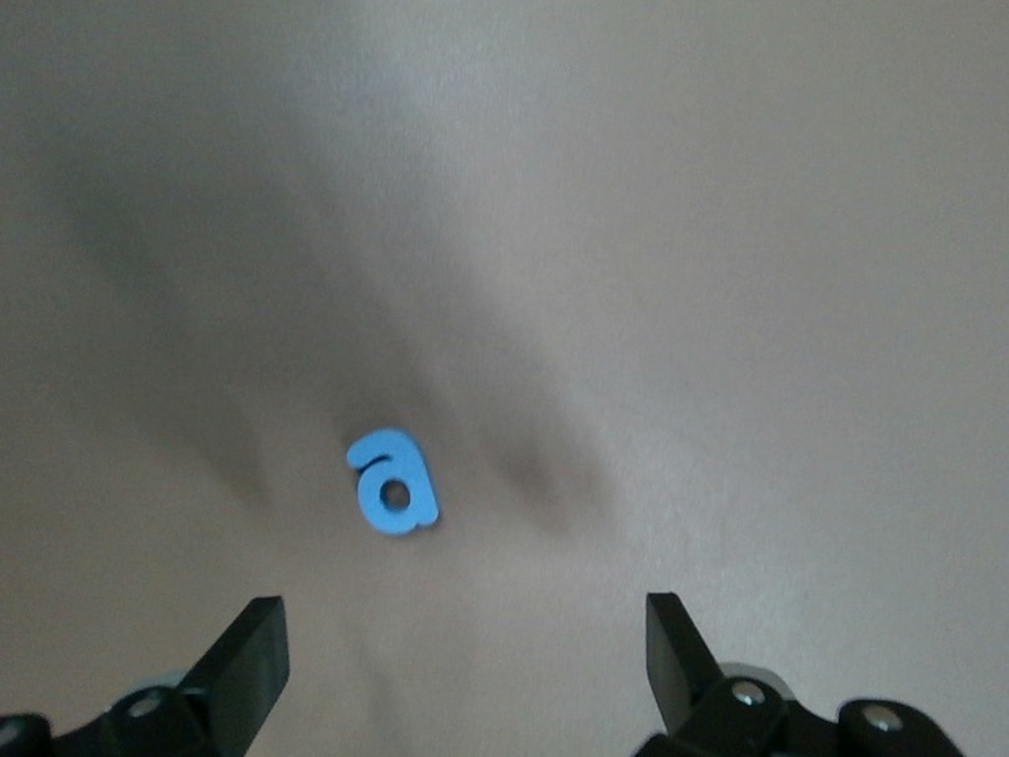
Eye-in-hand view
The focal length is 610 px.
check: width of the blue letter < 4 cm?
[A] Yes
[B] No
A
If I'm looking through this camera, how far away is the blue letter?
[A] 36.1 cm
[B] 19.6 cm
B
Longest visible extent of the blue letter?
[A] 3.4 cm
[B] 12.8 cm
[C] 6.6 cm
A
